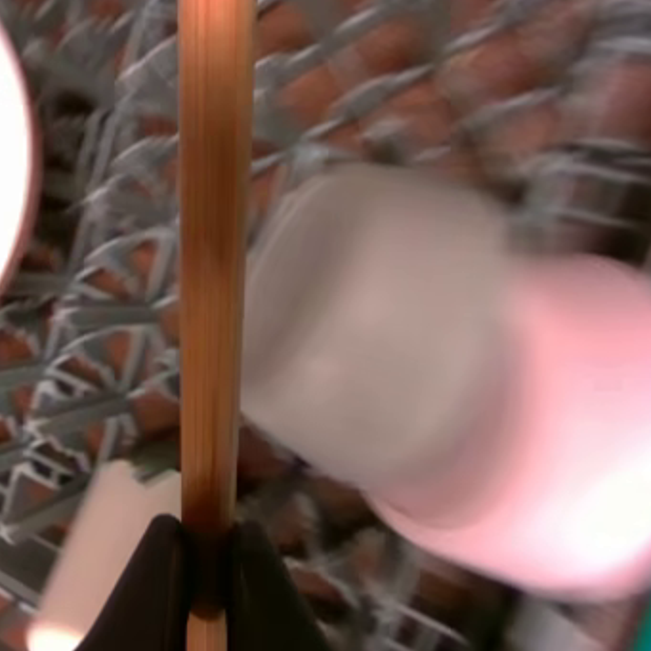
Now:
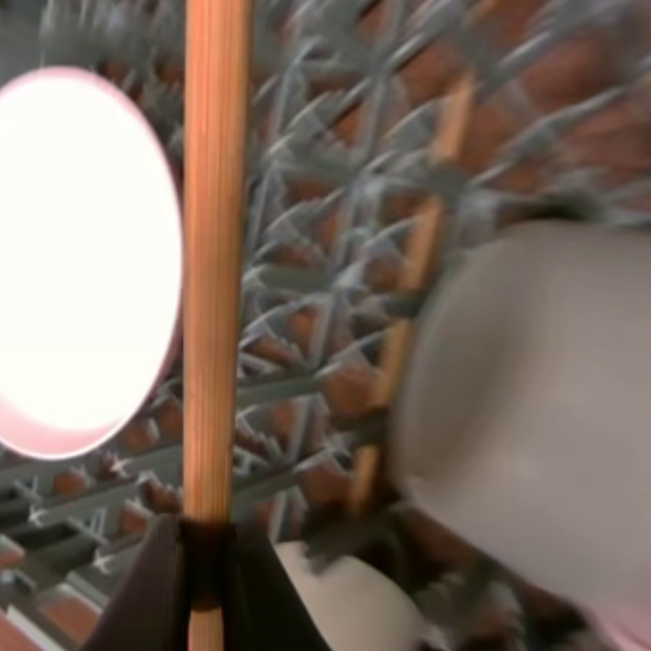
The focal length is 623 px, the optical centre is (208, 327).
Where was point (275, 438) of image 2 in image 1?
[109, 367]
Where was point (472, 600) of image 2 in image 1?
[278, 508]
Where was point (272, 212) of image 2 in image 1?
[121, 143]
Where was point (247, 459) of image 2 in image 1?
[80, 386]
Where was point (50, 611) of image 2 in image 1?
out of view
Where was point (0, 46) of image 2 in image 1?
out of view
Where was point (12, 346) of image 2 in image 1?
out of view
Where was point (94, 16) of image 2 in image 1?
out of view
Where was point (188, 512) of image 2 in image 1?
on the gripper
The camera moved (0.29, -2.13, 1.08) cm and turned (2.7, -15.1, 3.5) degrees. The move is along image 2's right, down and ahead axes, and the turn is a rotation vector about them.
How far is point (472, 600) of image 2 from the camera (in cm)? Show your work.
Match in image 1: (278, 508)
Lens distortion: small
Without the rotation = (278, 508) rotated by (-2.7, 15.1, -3.5) degrees = (469, 544)
Parallax in y = 544 − 600 = -56 px
Pixels from centre = 544 − 327 = 217 px
Depth = (focal length × move down − pixels from centre × move ahead) / parallax = (623 × (-2.13) − 217 × 1.08) / (-56) = (-1326.99 − 234.36) / (-56) = -1561.35 / (-56) = 27.9 cm
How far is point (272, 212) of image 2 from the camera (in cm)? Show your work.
Match in image 1: (121, 143)
Lens distortion: small
Without the rotation = (121, 143) rotated by (-2.7, 15.1, -3.5) degrees = (276, 176)
Parallax in y = 176 − 212 = -36 px
Pixels from centre = 176 − 327 = -151 px
Depth = (focal length × move down − pixels from centre × move ahead) / parallax = (623 × (-2.13) − (-151) × 1.08) / (-36) = (-1326.99 − (-163.08)) / (-36) = -1163.91 / (-36) = 32.3 cm
